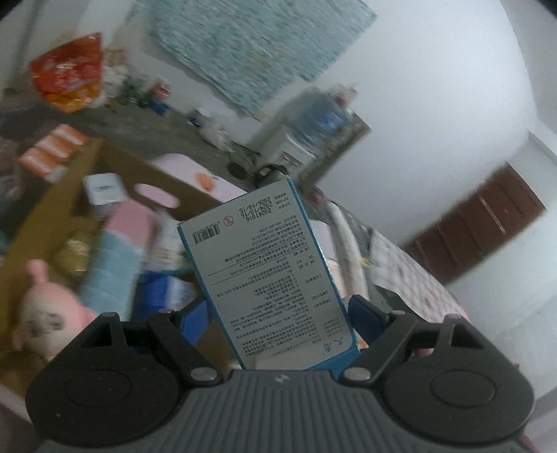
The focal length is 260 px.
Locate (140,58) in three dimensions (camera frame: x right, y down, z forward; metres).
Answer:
(-0.926, -1.179, 1.218)

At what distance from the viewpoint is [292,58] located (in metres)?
1.409

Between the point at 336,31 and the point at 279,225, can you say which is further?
the point at 336,31

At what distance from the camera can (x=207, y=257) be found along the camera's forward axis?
123 millimetres

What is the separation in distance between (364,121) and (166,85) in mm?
1477

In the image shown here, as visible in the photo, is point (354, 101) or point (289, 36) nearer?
point (289, 36)

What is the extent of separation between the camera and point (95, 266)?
273 millimetres

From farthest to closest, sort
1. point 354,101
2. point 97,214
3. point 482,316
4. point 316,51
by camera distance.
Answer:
point 482,316
point 354,101
point 316,51
point 97,214

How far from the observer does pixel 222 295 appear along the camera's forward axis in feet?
0.402

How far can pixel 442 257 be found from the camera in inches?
99.88

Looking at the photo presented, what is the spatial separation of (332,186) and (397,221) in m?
0.982

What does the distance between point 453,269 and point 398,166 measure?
1330mm

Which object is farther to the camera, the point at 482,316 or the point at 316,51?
the point at 482,316

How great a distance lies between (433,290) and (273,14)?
1.817 meters

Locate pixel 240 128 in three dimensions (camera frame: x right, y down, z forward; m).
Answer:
(-0.295, -0.800, 1.769)

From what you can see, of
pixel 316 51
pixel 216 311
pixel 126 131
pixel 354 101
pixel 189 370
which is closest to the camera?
pixel 189 370

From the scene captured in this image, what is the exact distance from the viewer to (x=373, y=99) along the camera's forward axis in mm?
1668

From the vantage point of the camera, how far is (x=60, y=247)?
0.269 metres

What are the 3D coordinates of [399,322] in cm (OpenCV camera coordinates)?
(4.6, 3.3, 8.9)

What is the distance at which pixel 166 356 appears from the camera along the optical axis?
6.9 cm

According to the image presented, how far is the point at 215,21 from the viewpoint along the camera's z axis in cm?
114.6

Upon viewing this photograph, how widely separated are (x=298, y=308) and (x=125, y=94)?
1750 mm

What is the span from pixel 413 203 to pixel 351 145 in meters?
1.172
